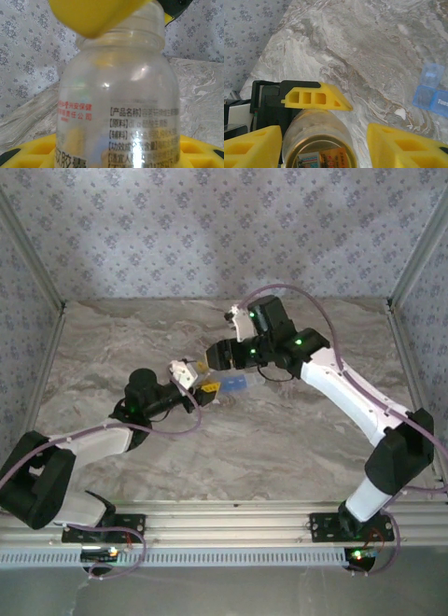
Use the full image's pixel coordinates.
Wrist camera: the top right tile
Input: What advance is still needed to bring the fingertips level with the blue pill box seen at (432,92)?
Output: 148 millimeters
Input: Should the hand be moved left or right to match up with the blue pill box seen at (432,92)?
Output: right
